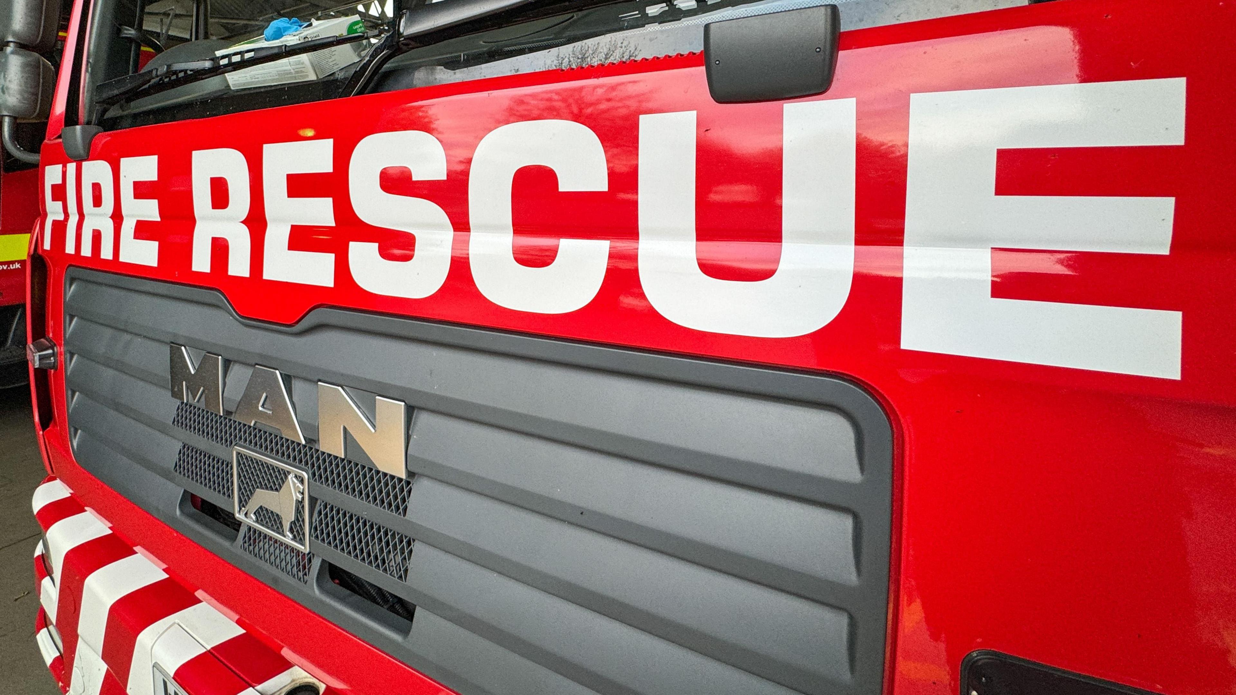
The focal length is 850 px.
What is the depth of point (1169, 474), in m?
0.83
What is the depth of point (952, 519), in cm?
91.9
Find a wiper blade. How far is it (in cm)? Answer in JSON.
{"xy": [213, 67], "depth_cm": 167.0}
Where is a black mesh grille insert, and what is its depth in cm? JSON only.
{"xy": [301, 458], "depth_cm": 148.8}
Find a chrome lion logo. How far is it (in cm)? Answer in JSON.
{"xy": [271, 496], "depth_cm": 153.8}
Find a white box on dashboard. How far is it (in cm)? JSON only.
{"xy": [303, 61], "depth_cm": 153.6}
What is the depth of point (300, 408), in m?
1.46
